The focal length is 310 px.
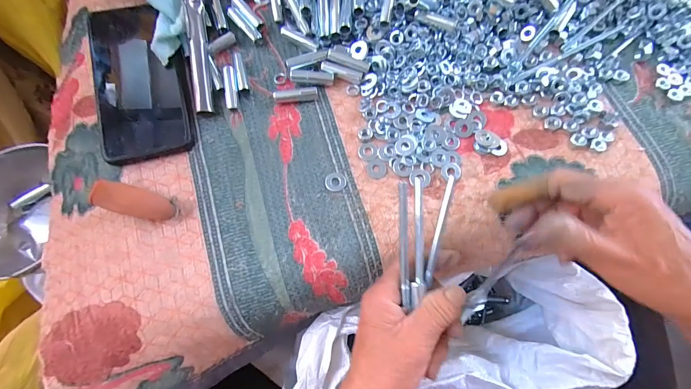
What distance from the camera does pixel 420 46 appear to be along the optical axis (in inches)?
12.07

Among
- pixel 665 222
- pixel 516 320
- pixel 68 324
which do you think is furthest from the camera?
pixel 516 320

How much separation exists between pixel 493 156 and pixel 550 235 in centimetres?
12.2

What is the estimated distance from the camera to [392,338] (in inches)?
8.54

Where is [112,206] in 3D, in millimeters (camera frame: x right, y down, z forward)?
(-196, 10, 263)

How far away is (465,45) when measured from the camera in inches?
12.41

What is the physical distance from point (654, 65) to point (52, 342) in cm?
60.9

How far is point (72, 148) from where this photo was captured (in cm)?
29.9

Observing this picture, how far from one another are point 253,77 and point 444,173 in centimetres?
21.1

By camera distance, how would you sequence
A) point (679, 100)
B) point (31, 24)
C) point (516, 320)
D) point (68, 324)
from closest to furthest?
point (68, 324) < point (679, 100) < point (516, 320) < point (31, 24)

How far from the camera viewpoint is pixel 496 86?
317 mm

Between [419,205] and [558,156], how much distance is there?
15.7 centimetres

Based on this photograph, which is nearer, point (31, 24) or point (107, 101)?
point (107, 101)

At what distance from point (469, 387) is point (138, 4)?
0.514m

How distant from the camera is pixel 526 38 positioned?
12.80 inches

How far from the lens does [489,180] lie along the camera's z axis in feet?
0.956

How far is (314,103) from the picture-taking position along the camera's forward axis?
312 millimetres

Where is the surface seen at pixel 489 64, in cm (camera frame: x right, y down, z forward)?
(14.6, -13.2, 31.7)

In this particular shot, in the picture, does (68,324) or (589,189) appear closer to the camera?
(589,189)

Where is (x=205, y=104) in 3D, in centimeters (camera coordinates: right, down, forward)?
(-13.1, -8.4, 29.3)

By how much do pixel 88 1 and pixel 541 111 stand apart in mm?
474

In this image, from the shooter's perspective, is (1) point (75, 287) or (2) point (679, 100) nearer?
(1) point (75, 287)

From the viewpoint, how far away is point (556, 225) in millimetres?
194
